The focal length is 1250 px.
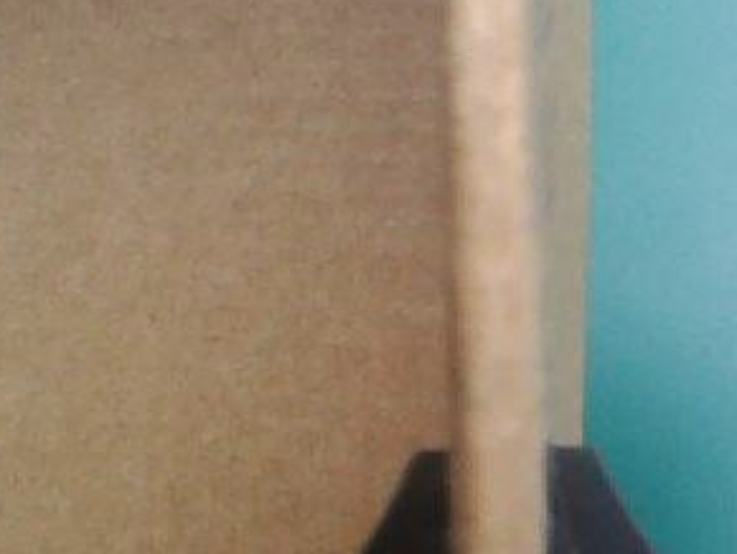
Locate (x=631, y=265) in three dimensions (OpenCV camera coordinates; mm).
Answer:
(75, -3, 354)

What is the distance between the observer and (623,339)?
1.147ft

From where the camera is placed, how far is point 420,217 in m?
0.180

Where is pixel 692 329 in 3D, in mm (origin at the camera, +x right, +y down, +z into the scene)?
(90, 15, 344)

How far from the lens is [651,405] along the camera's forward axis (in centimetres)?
34.2

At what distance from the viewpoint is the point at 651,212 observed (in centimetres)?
35.7

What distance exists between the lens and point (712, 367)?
33.9 centimetres

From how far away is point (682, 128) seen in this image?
0.361 m

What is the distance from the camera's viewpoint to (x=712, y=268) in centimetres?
34.7

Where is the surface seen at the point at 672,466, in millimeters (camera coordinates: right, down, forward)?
(82, 51, 336)

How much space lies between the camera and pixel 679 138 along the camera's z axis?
1.184ft

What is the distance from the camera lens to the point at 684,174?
35.7cm

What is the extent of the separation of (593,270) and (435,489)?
0.256m
